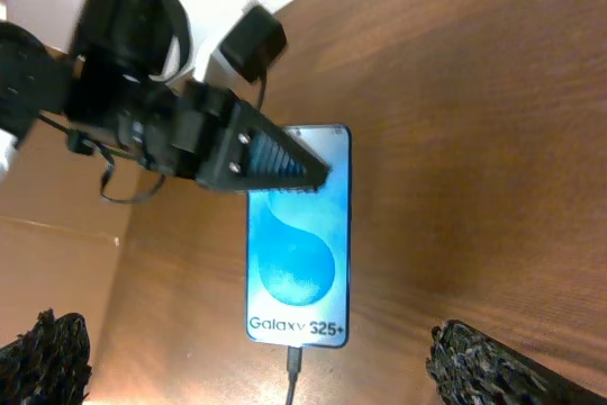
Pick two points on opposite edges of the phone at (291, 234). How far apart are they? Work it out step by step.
True span: about 7.2 cm
Edge pixels: (248, 234), (349, 236)
Apparent span = sqrt((349 - 248)^2 + (236 - 234)^2) = 101 px
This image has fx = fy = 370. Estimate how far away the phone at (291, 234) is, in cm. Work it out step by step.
Depth = focal length * true span / apparent span = 370 * 7.2 / 101 = 26.4 cm
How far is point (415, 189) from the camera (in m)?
0.309
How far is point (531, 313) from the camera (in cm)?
22.4
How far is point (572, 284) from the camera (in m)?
0.211
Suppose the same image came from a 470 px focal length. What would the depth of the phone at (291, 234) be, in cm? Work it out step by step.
Depth = focal length * true span / apparent span = 470 * 7.2 / 101 = 33.5 cm
